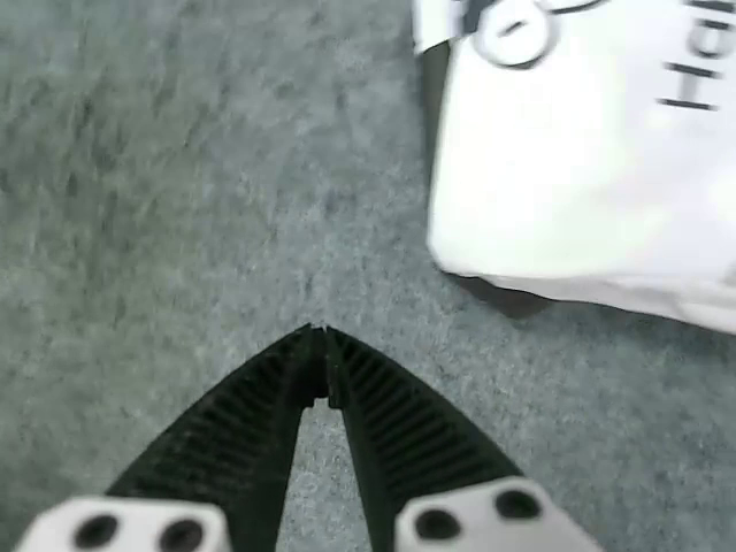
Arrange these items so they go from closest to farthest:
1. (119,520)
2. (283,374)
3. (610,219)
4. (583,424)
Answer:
1. (119,520)
2. (283,374)
3. (610,219)
4. (583,424)

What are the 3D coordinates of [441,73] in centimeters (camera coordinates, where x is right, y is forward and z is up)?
(3.0, 19.8, 7.4)

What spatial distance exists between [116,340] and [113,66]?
10.9 centimetres

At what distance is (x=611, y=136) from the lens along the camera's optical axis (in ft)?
0.60

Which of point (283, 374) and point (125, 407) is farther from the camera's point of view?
point (125, 407)

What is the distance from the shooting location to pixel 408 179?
21.2cm

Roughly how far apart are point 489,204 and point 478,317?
0.06 metres

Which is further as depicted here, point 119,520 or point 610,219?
point 610,219

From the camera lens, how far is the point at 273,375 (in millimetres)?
112

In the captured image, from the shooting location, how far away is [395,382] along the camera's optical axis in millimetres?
111

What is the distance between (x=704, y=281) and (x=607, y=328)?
0.167 feet

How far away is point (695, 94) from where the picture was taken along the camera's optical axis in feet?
0.61

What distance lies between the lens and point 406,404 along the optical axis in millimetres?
104

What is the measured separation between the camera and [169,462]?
87 mm

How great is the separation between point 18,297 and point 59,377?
0.04 meters

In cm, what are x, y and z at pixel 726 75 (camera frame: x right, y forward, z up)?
(13.0, 18.6, 6.9)

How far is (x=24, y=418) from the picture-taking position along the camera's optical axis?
215 millimetres

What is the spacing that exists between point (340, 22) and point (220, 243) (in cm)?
10.0

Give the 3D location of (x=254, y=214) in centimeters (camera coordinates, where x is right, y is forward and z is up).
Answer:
(-4.3, 21.1, 2.2)

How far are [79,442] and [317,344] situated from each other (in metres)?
0.15

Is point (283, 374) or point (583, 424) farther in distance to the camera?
point (583, 424)

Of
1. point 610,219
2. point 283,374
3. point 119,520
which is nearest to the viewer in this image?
point 119,520

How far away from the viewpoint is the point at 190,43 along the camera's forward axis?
0.679 feet
